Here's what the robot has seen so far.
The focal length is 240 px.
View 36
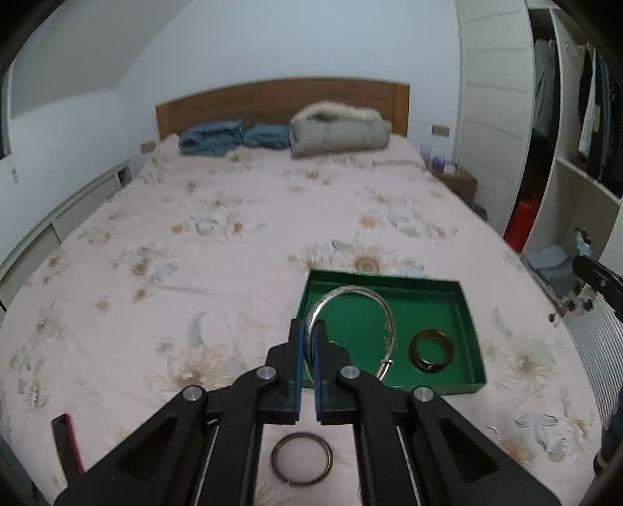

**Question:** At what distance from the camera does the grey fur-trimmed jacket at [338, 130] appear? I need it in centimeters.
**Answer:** 107.6 centimetres.

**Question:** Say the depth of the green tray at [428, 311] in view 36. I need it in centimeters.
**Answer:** 39.4 centimetres.

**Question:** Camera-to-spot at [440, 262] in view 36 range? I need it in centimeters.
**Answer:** 49.9 centimetres.

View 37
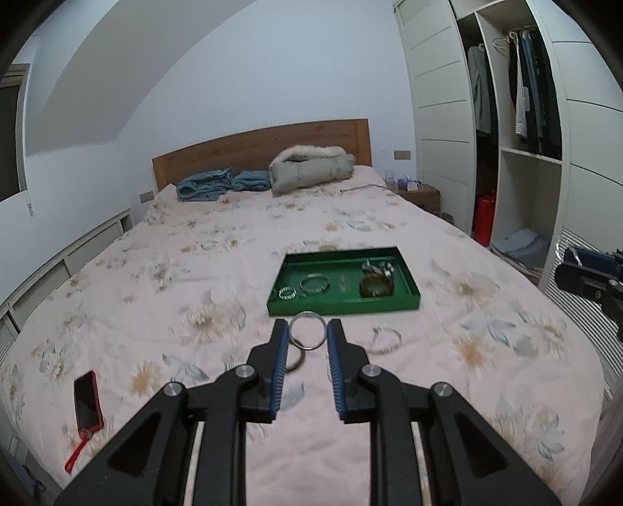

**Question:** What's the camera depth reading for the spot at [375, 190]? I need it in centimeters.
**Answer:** 133.9 centimetres.

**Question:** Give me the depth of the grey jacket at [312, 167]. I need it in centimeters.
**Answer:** 139.6 centimetres.

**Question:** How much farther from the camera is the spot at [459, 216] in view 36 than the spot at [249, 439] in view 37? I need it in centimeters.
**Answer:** 44.2 centimetres.

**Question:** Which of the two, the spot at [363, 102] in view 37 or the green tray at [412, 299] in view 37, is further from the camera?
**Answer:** The spot at [363, 102] in view 37.

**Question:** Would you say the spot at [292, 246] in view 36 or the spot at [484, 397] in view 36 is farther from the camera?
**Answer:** The spot at [292, 246] in view 36.

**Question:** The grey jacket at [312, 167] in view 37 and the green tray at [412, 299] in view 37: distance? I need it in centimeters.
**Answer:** 118.9 centimetres.

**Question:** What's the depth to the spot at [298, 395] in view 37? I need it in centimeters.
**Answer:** 30.2 centimetres.

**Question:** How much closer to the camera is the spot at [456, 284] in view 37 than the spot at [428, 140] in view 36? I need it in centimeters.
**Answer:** 106.4 centimetres.

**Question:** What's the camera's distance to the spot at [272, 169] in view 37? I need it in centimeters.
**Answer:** 147.5 centimetres.

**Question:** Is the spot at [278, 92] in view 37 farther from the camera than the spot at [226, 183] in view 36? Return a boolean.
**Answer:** True

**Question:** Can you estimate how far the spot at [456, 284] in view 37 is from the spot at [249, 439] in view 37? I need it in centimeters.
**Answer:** 49.6 centimetres.

